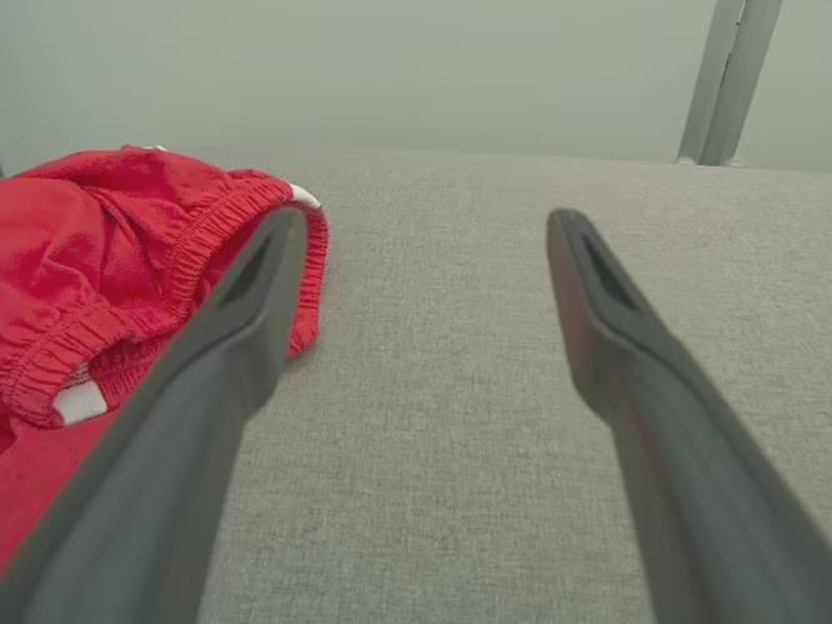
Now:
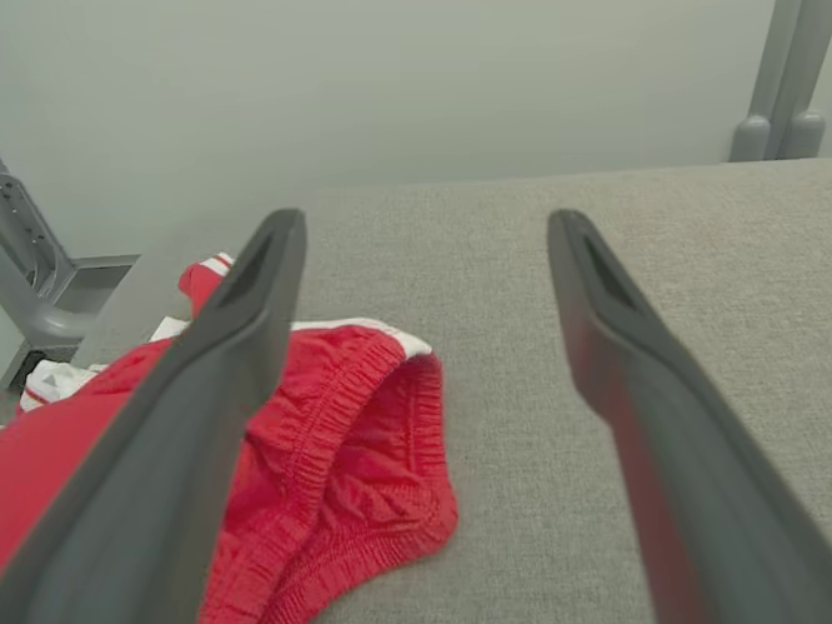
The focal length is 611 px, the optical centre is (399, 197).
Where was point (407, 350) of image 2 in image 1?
[297, 195]
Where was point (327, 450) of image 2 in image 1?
[206, 250]
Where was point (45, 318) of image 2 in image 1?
out of view
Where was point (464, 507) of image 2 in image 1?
[327, 343]
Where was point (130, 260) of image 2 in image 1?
hidden
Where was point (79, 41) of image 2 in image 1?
[72, 5]
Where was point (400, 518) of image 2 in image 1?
hidden
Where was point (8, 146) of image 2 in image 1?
out of view
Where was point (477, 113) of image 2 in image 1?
[431, 121]
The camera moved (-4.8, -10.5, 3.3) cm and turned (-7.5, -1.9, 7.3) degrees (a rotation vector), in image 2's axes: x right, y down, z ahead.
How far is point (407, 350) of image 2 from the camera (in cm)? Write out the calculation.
In image 1: (297, 195)
Lens distortion: small
Corrected for the turn = (297, 195) rotated by (7.5, 1.9, -7.3) degrees = (312, 127)
Disparity in y = 127 - 350 = -223 px
Pixels from centre = 127 - 197 = -70 px
Depth = (focal length × move down - pixels from centre × move ahead) / disparity = (611 × (-10.5) - (-70) × 3.3) / (-223) = (-6415.5 - (-231)) / (-223) = -6184.5 / (-223) = 27.7 cm
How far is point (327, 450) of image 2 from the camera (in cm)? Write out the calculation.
In image 1: (206, 250)
Lens distortion: small
Corrected for the turn = (206, 250) rotated by (7.5, 1.9, -7.3) degrees = (232, 192)
Disparity in y = 192 - 450 = -258 px
Pixels from centre = 192 - 197 = -5 px
Depth = (focal length × move down - pixels from centre × move ahead) / disparity = (611 × (-10.5) - (-5) × 3.3) / (-258) = (-6415.5 - (-16.5)) / (-258) = -6399 / (-258) = 24.8 cm
